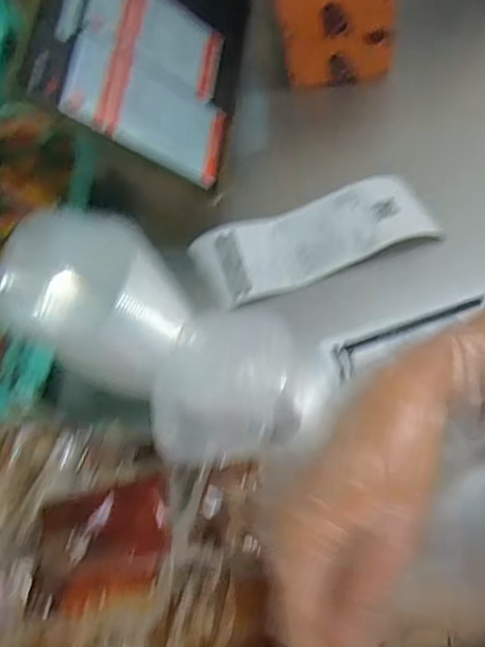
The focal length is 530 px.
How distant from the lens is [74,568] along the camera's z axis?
1.244 ft

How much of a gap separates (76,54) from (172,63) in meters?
0.086

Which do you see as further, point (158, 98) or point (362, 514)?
point (158, 98)

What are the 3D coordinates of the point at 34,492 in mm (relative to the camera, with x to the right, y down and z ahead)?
(-143, 130, 421)

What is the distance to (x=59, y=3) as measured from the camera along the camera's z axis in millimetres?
479

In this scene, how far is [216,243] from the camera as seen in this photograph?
0.546 meters

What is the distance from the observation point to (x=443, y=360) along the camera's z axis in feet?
0.770

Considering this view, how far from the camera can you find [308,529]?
213 mm

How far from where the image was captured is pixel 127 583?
36.7 cm

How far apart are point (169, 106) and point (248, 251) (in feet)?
0.455

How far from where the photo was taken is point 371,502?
214 mm

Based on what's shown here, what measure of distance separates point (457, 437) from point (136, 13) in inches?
18.19

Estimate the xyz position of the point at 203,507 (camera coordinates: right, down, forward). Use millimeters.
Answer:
(-20, 131, 367)

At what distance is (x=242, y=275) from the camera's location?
1.734ft

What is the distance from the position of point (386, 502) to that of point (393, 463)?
0.018 meters

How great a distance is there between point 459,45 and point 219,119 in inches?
23.92

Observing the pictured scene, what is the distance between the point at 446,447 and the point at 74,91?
39.6 cm

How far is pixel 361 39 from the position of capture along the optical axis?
56.3 cm

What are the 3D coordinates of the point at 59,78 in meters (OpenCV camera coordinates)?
(-0.124, -0.178, 0.469)
